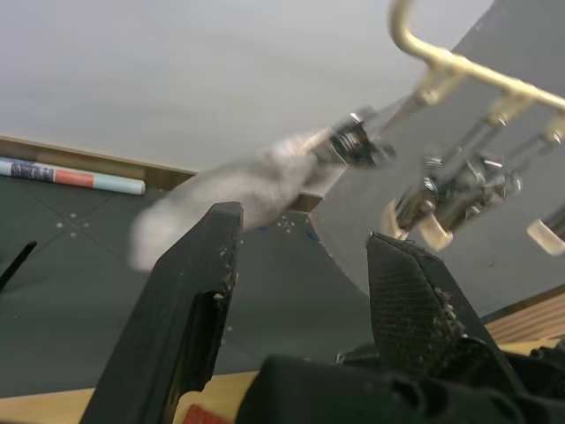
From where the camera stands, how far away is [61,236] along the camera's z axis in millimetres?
778

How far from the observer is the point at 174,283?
0.063m

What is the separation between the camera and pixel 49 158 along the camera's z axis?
82.8 centimetres

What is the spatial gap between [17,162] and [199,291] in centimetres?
96.0

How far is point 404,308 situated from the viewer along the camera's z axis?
0.248 feet

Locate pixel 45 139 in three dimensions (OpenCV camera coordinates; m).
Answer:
(-0.543, -0.165, 0.790)

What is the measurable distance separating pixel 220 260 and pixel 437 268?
4.7 centimetres

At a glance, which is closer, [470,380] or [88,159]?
[470,380]

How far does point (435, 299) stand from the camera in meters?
0.068

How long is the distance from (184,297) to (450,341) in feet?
0.156

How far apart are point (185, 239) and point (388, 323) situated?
0.160 feet

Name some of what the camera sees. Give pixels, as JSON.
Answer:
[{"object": "light grey sock", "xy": [238, 199]}]

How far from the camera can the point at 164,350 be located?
0.053m

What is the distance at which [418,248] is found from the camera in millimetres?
85

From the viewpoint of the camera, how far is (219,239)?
0.245 feet

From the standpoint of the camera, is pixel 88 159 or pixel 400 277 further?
pixel 88 159

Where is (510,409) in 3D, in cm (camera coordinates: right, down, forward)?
(3.1, 2.7, 4.6)

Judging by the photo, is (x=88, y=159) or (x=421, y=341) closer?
(x=421, y=341)
